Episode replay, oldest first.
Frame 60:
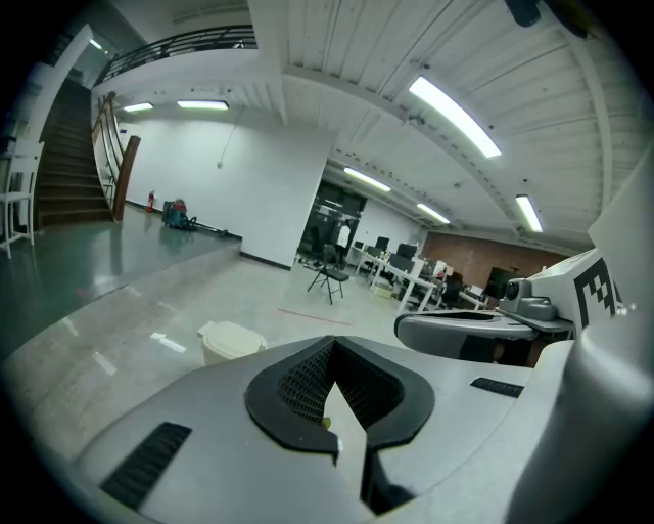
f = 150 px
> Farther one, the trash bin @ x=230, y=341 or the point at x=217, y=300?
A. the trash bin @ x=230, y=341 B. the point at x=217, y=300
B
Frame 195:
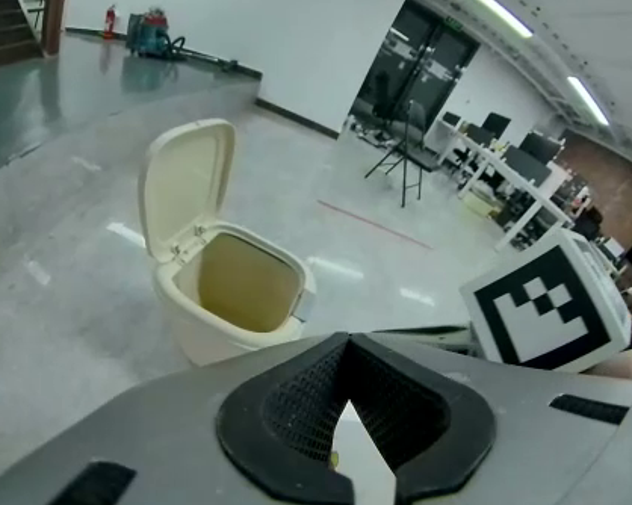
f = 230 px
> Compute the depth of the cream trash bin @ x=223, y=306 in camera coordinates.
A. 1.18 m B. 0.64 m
B
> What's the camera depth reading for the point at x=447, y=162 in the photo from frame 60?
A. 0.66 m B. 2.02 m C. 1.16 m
B
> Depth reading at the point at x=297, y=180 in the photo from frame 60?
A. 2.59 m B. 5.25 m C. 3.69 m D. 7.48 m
A
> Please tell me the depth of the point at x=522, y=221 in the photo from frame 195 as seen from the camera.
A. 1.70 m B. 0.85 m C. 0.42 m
A
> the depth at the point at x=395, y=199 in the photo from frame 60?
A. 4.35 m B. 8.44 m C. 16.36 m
A
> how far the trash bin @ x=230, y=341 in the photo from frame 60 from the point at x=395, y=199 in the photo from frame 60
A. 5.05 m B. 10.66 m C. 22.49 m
A
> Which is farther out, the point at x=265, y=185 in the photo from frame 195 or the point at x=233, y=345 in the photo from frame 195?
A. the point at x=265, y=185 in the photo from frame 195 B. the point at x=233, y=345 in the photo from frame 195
A
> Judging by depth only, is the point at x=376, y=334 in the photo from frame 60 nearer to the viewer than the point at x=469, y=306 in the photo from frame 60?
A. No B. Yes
B
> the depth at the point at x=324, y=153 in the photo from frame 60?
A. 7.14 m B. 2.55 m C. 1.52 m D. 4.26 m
B
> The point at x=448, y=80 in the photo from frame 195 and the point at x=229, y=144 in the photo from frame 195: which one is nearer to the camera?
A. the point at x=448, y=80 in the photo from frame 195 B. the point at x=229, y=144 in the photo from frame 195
B
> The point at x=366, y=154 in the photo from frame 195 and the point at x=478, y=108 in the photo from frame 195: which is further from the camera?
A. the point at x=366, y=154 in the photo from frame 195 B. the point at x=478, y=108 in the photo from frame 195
B
